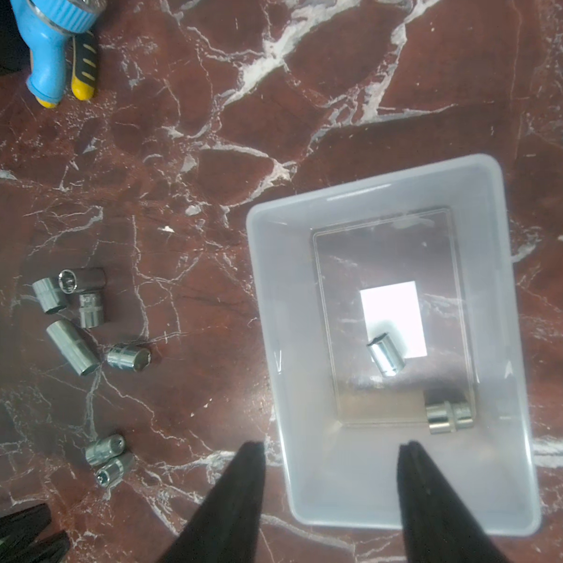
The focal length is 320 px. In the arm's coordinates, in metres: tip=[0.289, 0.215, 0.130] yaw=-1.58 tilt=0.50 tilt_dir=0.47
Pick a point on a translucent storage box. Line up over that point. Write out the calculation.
Translucent storage box: pixel (379, 254)
Going straight down, the gripper lands at: (371, 359)
Offset right in the picture ≈ 0.002 m
Offset up in the picture ≈ 0.062 m
Picture right, in the arm's axes = (cos(yaw), sin(yaw)) = (cos(-1.58), sin(-1.58)) = (-0.009, -1.000)
Picture up, in the arm's axes = (-sin(yaw), cos(yaw)) = (1.000, -0.009)
Move = offset right × picture right + offset up × picture up = 0.002 × (-0.009, -1.000) + 0.062 × (1.000, -0.009) = (0.062, -0.003) m
New position = tip + move = (0.289, 0.215) + (0.062, -0.003) = (0.351, 0.212) m
Distance to move = √(0.062² + (-0.003)²) = 0.062 m
Lined up before moving (within 0.02 m)? 0.062 ≥ 0.02, so no
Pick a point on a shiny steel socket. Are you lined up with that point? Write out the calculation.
Shiny steel socket: pixel (125, 356)
Going straight down, the gripper lands at: (371, 359)
Offset right in the picture ≈ -0.188 m
Offset up in the picture ≈ -0.012 m
Picture right, in the arm's axes = (cos(yaw), sin(yaw)) = (cos(-1.58), sin(-1.58)) = (-0.009, -1.000)
Picture up, in the arm's axes = (-sin(yaw), cos(yaw)) = (1.000, -0.009)
Move = offset right × picture right + offset up × picture up = -0.188 × (-0.009, -1.000) + (-0.012) × (1.000, -0.009) = (-0.010, 0.188) m
New position = tip + move = (0.289, 0.215) + (-0.010, 0.188) = (0.279, 0.403) m
Distance to move = √((-0.010)² + 0.188²) = 0.188 m
Lined up (within 0.02 m)? 0.188 ≥ 0.02, so no
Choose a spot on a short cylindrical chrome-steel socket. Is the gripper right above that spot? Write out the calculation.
Short cylindrical chrome-steel socket: pixel (63, 333)
Going straight down, the gripper lands at: (371, 359)
Offset right in the picture ≈ -0.255 m
Offset up in the picture ≈ 0.001 m
Picture right, in the arm's axes = (cos(yaw), sin(yaw)) = (cos(-1.58), sin(-1.58)) = (-0.009, -1.000)
Picture up, in the arm's axes = (-sin(yaw), cos(yaw)) = (1.000, -0.009)
Move = offset right × picture right + offset up × picture up = -0.255 × (-0.009, -1.000) + 0.001 × (1.000, -0.009) = (0.003, 0.255) m
New position = tip + move = (0.289, 0.215) + (0.003, 0.255) = (0.292, 0.470) m
Distance to move = √(0.003² + 0.255²) = 0.255 m
Lined up (within 0.02 m)? 0.255 ≥ 0.02, so no
